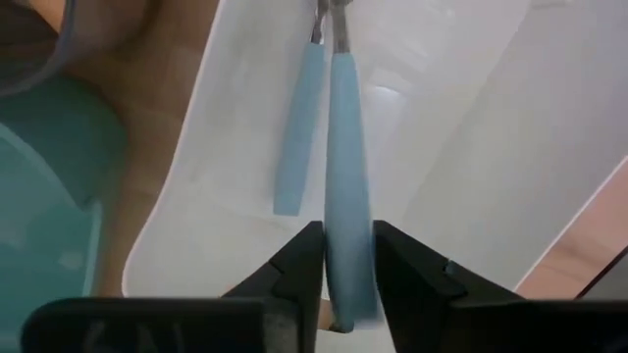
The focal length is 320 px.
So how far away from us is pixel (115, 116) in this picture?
About 6.0 inches.

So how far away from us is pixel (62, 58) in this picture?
About 2.9 inches.

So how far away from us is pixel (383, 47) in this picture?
About 6.1 inches.

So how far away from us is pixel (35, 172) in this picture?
About 6.1 inches.

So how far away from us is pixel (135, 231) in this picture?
About 7.2 inches.

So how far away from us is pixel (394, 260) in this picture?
About 3.2 inches.

